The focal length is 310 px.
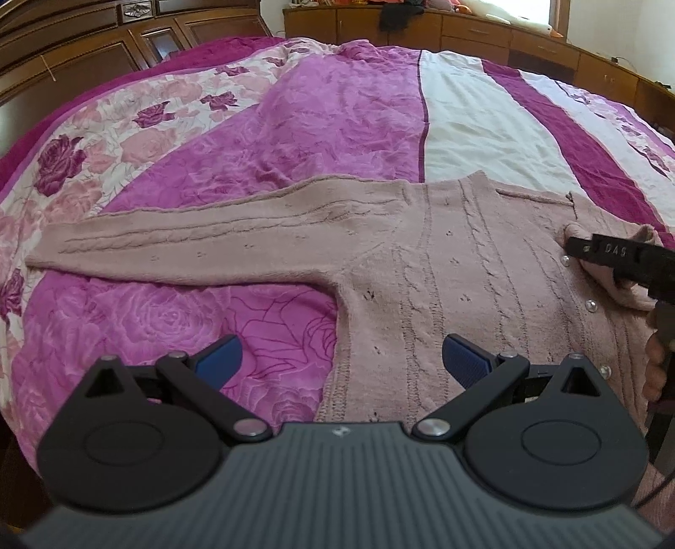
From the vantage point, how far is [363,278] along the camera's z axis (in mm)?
255

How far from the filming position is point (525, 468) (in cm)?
4.1

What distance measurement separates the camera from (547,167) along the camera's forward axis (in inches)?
17.53

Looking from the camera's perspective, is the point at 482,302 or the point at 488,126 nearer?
the point at 482,302

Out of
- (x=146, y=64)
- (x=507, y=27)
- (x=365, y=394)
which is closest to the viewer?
(x=365, y=394)

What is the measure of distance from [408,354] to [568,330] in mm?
148

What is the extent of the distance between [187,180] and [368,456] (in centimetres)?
44.3

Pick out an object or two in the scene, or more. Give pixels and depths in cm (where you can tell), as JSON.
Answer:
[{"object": "dark wooden headboard", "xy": [85, 38]}, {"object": "dusty-pink cable-knit cardigan", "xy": [456, 270]}, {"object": "quilt", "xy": [329, 118], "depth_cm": 52.4}]

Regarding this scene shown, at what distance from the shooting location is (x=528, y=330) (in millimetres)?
215

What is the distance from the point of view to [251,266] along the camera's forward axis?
27.0cm

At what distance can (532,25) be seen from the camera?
1574 mm

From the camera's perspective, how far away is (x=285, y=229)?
30.9 centimetres

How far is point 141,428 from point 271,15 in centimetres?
251.6

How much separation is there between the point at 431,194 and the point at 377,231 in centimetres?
11.2

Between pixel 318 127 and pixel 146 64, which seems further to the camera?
pixel 146 64

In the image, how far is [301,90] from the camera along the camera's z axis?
23.74 inches

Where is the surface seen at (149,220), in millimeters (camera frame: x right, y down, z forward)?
(-226, -46, 315)

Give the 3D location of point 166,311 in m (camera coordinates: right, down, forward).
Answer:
(-0.151, 0.044, 0.236)
